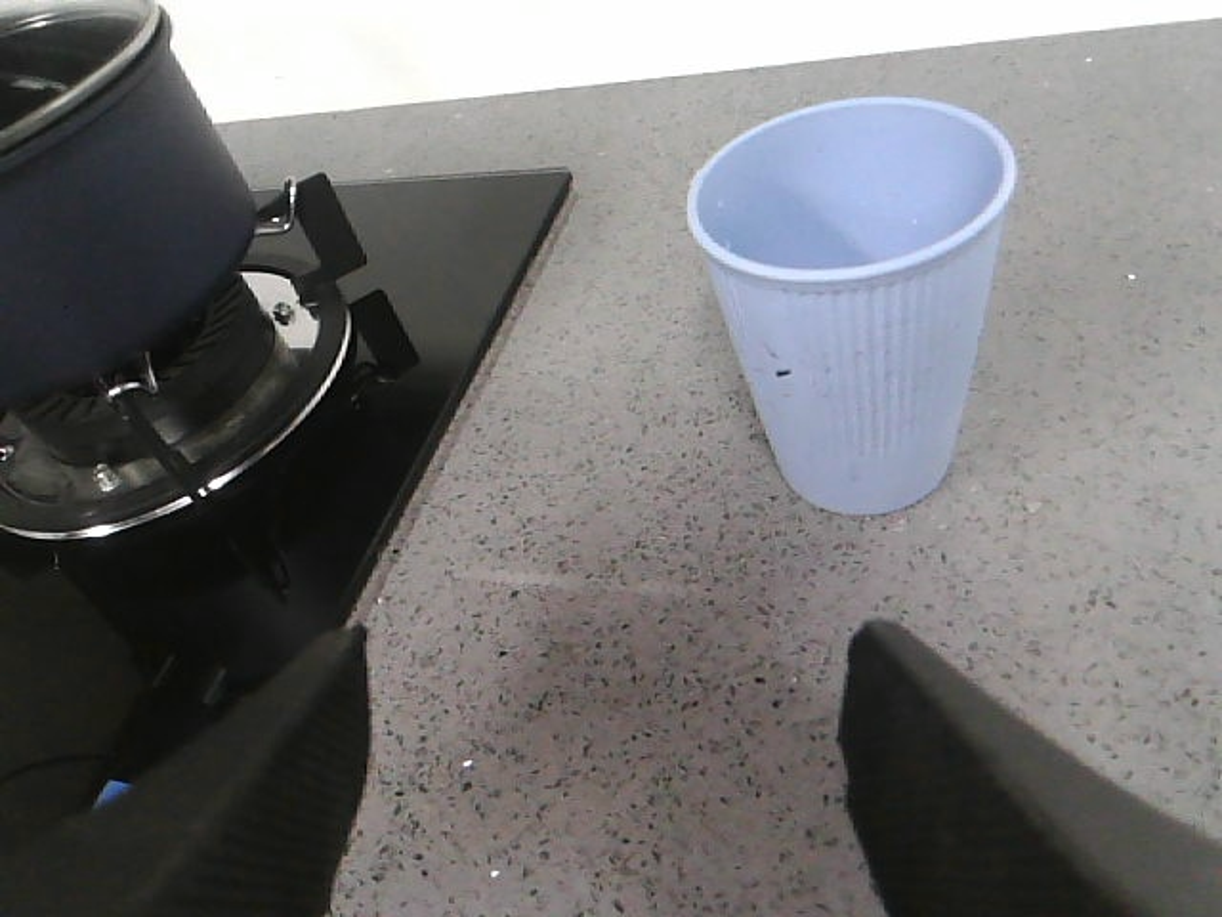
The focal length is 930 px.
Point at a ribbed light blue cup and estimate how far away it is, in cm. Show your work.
Location: (846, 220)
Endpoints: (787, 478), (872, 98)
Size in the image = sqrt((872 - 787)**2 + (478 - 98)**2) = 389 px
True size ~ 11.8 cm
Depth = focal length * true size / size in the image = 930 * 11.8 / 389 = 28.2 cm
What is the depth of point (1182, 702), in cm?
24.1
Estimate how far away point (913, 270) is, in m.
0.219
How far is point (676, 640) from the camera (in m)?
0.289
